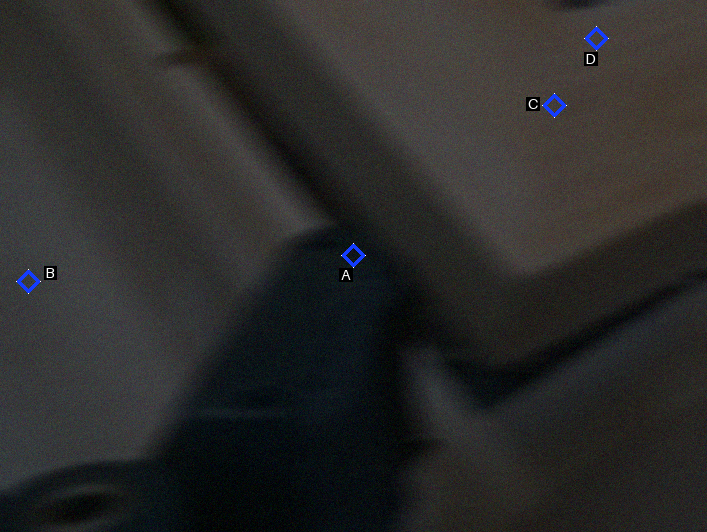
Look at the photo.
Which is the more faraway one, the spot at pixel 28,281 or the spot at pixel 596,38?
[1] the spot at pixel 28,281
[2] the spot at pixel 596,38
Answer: 1
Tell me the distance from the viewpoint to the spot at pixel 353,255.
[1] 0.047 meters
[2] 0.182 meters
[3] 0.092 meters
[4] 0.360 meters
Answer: 3
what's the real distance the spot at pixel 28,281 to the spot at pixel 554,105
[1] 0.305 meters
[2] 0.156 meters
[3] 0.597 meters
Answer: 2
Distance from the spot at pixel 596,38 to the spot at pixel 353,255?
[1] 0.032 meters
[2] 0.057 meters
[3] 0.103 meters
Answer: 1
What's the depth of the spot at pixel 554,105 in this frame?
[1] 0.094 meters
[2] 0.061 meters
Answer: 1
